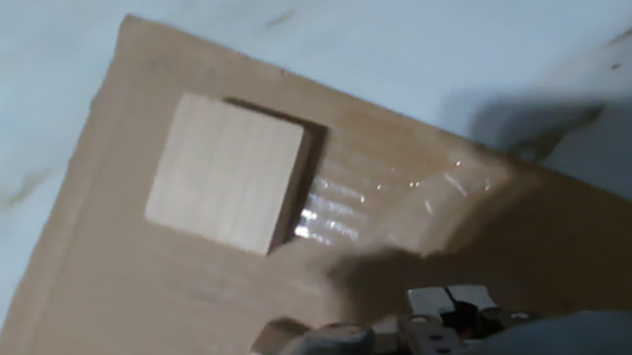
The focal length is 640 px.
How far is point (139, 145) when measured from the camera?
295mm

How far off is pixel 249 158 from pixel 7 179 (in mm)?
133

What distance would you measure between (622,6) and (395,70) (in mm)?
106

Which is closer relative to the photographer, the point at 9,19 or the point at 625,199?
the point at 625,199

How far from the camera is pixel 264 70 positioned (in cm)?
29.2

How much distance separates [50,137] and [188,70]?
7.1 centimetres

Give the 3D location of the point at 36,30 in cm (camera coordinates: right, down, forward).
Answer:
(-13.0, -6.8, 30.3)

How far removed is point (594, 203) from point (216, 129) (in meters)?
0.167

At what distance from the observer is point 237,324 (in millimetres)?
287

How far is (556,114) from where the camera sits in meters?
0.285

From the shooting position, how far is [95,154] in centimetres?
29.7

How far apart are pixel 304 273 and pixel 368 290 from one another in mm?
29

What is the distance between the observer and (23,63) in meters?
0.303

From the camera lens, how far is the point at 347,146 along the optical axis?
11.30 inches

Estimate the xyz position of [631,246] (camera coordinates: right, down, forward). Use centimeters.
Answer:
(13.7, 3.0, 27.8)

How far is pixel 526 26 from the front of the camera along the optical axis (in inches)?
11.30

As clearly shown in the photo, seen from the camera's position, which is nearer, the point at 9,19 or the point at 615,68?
the point at 615,68

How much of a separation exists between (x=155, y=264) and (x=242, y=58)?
0.330ft

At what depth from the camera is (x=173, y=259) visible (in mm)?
291

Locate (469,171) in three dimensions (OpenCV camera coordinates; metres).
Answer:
(0.068, -0.003, 0.283)
